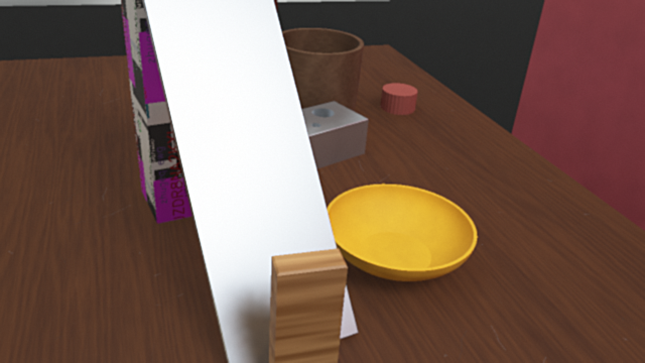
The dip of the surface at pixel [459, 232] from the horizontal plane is 52 deg.
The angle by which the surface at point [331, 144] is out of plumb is 0 deg.
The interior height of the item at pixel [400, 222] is 2.2 centimeters.
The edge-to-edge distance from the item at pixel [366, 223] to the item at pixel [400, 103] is 17.7 centimeters.
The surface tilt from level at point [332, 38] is 89 deg.
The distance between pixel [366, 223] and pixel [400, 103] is 20.1 centimeters.
